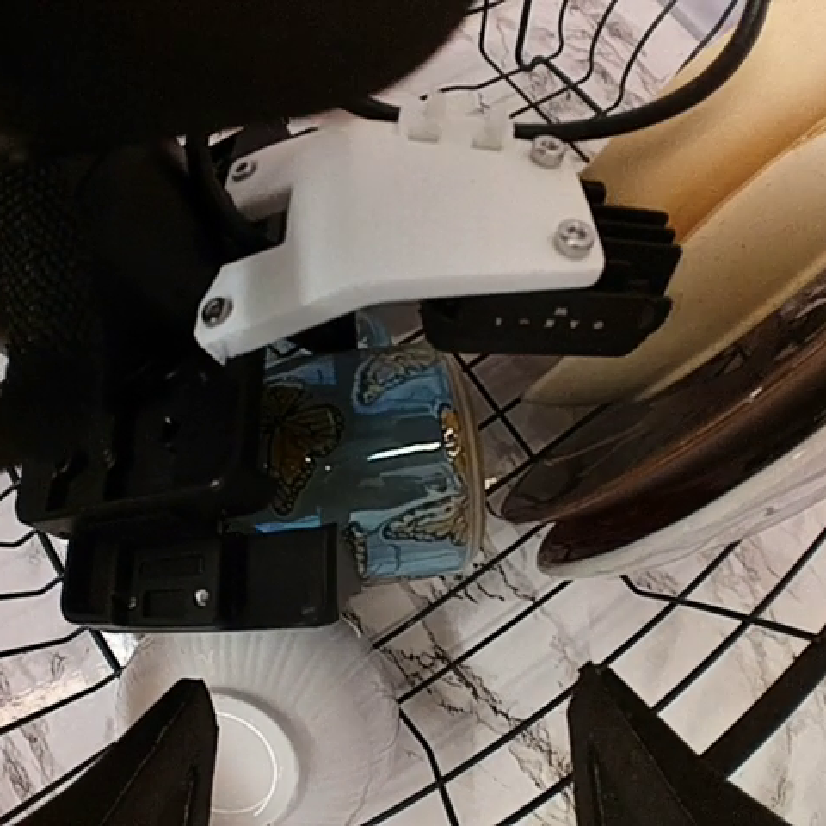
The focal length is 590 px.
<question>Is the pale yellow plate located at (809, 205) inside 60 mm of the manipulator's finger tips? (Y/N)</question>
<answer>N</answer>
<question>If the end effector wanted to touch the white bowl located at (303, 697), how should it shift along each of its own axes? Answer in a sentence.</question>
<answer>In the end effector's frame, the offset from the fingertips to the white bowl located at (303, 697) is 2.8 cm left, 8.0 cm down and 5.9 cm forward.</answer>
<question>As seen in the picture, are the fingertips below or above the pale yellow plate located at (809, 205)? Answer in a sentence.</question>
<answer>The fingertips appear below the pale yellow plate located at (809, 205) in the picture.</answer>
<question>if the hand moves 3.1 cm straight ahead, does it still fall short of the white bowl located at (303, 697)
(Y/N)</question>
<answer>Y</answer>
